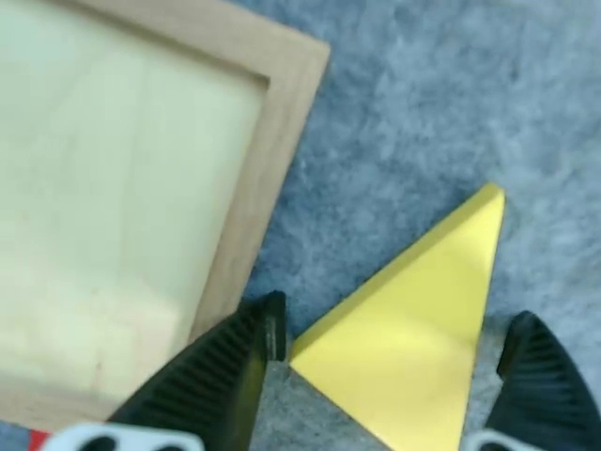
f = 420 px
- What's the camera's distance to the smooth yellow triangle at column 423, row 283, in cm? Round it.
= 11
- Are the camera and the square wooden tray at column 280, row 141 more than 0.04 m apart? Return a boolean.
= True
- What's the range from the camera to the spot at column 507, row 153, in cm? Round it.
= 10
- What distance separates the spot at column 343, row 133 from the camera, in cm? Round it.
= 10
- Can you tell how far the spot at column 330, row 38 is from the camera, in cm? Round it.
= 9
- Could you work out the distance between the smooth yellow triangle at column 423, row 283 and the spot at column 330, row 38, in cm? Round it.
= 6
